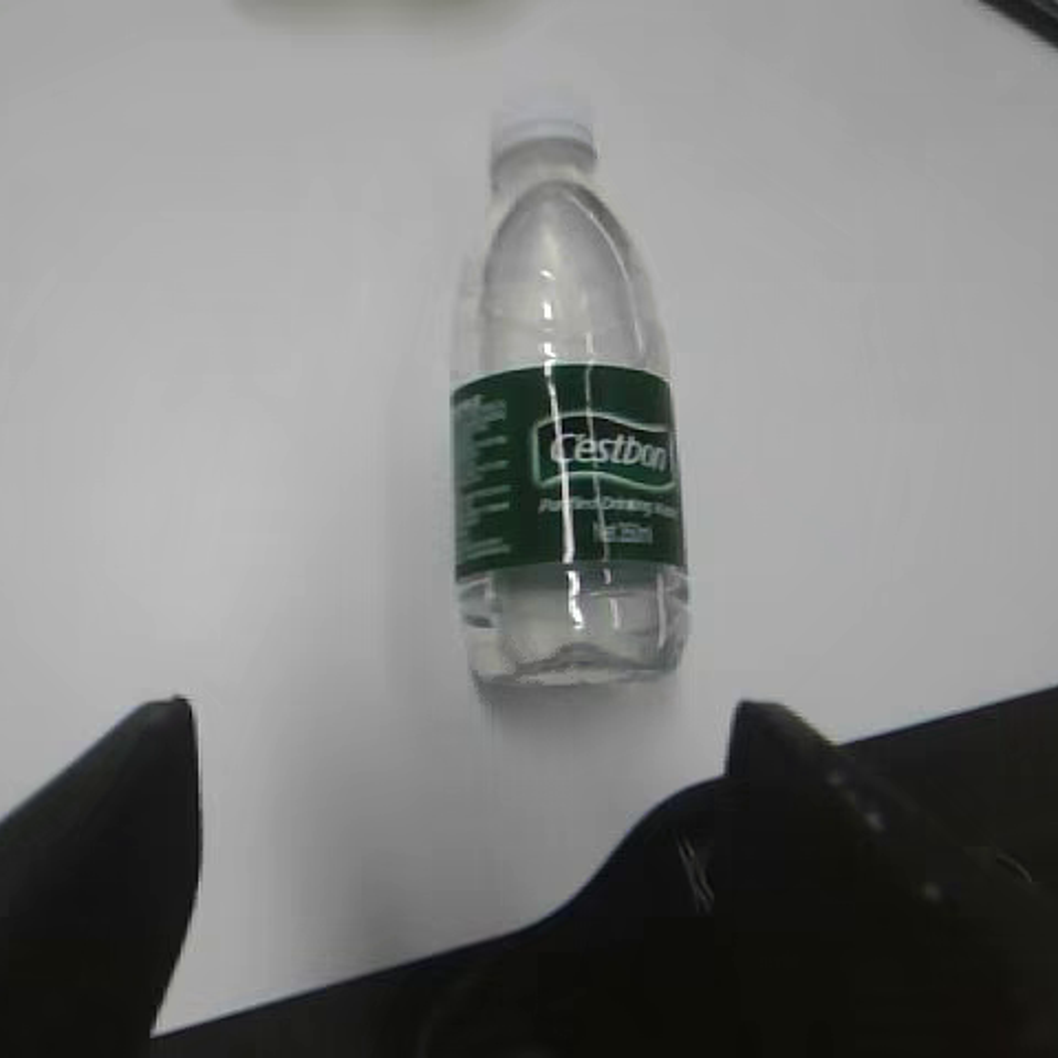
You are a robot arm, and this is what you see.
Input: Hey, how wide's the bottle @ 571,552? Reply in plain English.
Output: That'd be about 5.6 centimeters.
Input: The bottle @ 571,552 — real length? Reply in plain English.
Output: Somewhere around 16.6 centimeters.
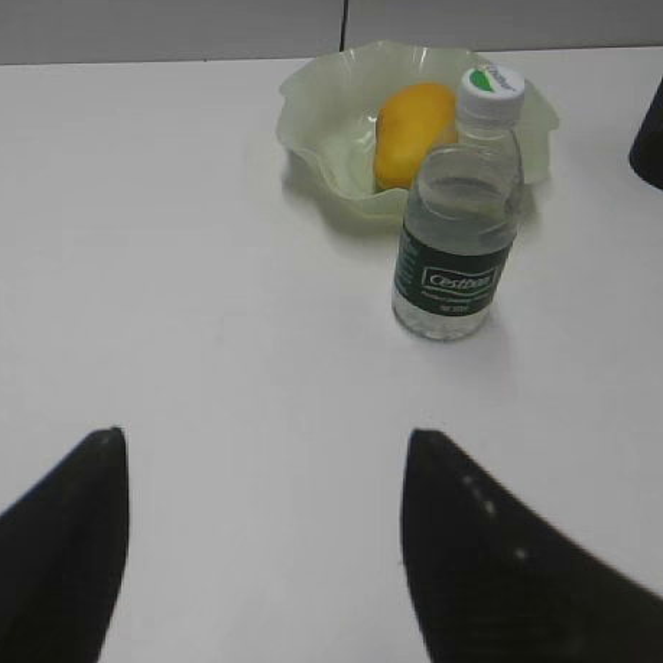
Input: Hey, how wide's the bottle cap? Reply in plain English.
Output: That'd be about 3.0 centimeters.
